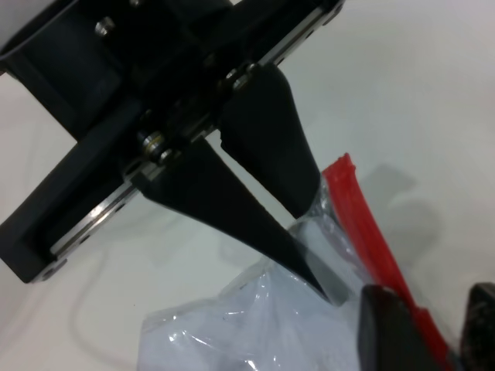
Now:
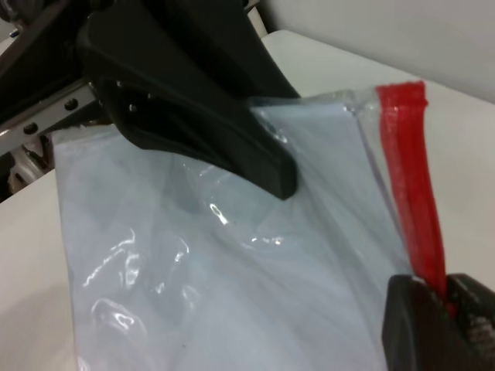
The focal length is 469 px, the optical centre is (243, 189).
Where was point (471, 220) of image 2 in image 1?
[474, 140]
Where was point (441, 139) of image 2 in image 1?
[434, 53]
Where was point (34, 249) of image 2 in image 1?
out of view
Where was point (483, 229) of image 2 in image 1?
[488, 148]
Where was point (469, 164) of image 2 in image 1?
[467, 79]
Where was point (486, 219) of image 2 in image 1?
[490, 138]
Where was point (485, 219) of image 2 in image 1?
[489, 138]
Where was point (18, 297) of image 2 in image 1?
out of view
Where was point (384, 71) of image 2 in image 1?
out of view
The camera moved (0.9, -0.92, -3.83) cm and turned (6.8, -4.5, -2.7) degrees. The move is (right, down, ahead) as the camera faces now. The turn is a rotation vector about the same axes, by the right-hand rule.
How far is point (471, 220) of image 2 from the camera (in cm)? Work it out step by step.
In image 1: (474, 140)
Lens distortion: small
Corrected for the turn = (474, 140) rotated by (-6.8, 4.5, 2.7) degrees = (521, 207)
Disparity in x = 521 - 471 = 50 px
Pixels from centre = 521 - 243 = 278 px
Depth = (focal length * move right - pixels from centre * move ahead) / disparity = (469 * 0.9 - 278 * (-3.83)) / 50 = (422.1 - (-1064.74)) / 50 = 1486.84 / 50 = 29.7 cm
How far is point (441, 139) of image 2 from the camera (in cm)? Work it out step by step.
In image 1: (434, 53)
Lens distortion: small
Corrected for the turn = (434, 53) rotated by (-6.8, 4.5, 2.7) degrees = (478, 118)
Disparity in x = 478 - 441 = 37 px
Pixels from centre = 478 - 243 = 235 px
Depth = (focal length * move right - pixels from centre * move ahead) / disparity = (469 * 0.9 - 235 * (-3.83)) / 37 = (422.1 - (-900.05)) / 37 = 1322.15 / 37 = 35.7 cm
